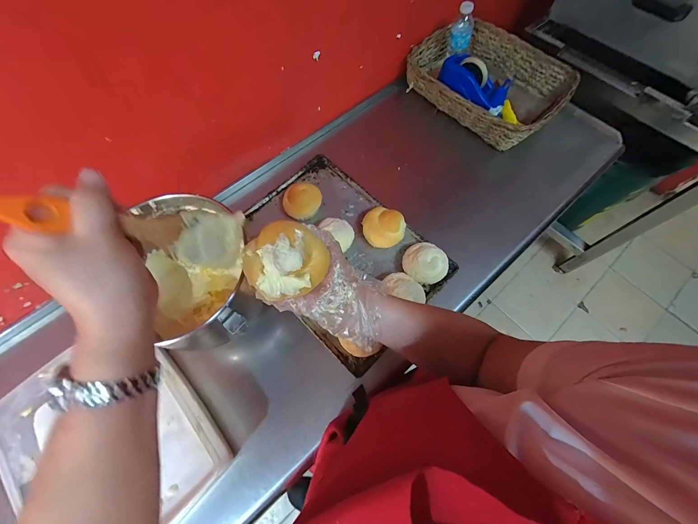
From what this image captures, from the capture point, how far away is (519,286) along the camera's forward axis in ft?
4.773

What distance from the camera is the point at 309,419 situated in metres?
0.572

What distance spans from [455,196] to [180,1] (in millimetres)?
829

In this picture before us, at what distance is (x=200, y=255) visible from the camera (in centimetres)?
28.8

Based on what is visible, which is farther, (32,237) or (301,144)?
(301,144)

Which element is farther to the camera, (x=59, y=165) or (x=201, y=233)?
(x=59, y=165)

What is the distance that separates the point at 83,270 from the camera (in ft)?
0.657

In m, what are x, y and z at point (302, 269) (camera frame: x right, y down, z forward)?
(-0.053, 0.009, 0.341)

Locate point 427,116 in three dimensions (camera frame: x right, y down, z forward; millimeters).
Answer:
(239, -442, 900)

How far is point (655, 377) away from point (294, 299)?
0.319 m

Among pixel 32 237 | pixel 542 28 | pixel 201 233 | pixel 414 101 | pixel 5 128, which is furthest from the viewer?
pixel 542 28

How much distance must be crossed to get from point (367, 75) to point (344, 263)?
69.6cm

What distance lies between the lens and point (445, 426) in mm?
226

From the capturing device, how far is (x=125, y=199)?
1.792 feet

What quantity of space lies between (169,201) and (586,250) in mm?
1586

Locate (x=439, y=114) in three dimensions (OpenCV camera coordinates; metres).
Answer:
(0.266, -0.430, 0.865)

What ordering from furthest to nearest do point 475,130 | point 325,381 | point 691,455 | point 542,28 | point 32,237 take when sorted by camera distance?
1. point 542,28
2. point 475,130
3. point 325,381
4. point 32,237
5. point 691,455

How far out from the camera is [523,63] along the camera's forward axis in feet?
2.896

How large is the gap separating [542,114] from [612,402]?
88.9 cm

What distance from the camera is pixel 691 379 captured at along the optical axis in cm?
16.4

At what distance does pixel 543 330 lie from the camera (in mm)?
1381

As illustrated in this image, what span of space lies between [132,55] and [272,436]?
2.330ft

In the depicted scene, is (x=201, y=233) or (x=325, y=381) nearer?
(x=201, y=233)
